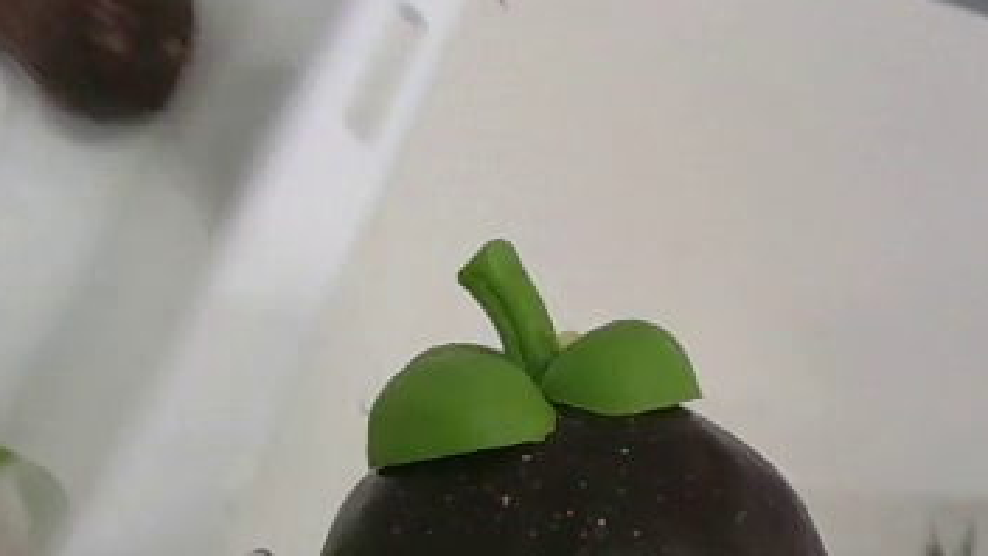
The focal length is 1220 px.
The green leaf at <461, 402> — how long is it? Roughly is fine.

0.02 meters.

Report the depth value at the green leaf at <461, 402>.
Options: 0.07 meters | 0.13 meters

0.13 meters

